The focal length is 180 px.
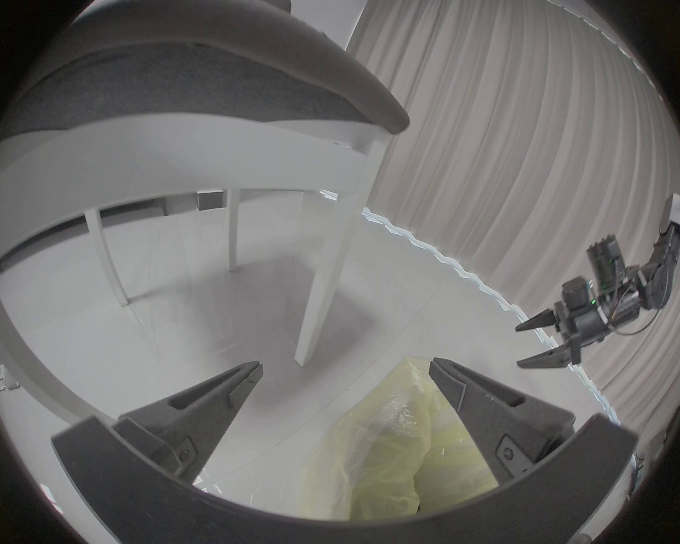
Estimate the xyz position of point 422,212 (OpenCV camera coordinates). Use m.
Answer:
(0.607, -0.452, 1.263)

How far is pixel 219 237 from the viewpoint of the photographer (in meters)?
0.650

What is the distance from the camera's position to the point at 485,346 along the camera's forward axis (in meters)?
0.587

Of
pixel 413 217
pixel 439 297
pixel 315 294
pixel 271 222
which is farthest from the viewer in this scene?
pixel 413 217

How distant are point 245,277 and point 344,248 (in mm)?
431

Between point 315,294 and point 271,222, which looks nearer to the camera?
point 315,294

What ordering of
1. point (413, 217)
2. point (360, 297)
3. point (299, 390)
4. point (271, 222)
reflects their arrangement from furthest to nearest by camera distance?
point (413, 217), point (271, 222), point (360, 297), point (299, 390)

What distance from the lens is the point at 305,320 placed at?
297mm

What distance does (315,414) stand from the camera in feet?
0.954

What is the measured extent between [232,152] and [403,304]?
26.45 inches

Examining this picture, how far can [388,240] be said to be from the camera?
118.4 cm

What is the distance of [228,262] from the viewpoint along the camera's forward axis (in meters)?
0.508

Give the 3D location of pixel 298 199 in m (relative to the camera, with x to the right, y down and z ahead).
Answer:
(-0.334, -0.577, 1.358)

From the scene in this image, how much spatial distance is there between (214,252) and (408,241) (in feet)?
4.066

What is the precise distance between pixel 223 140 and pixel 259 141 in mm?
21

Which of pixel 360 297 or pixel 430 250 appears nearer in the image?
pixel 360 297

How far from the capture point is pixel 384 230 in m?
1.346

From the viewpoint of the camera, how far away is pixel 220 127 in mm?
64

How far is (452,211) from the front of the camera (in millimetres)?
1140

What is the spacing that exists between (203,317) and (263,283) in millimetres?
202

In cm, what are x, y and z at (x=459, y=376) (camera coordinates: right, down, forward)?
(4.9, 4.3, 6.2)

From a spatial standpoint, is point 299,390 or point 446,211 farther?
point 446,211

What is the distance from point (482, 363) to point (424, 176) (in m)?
1.230
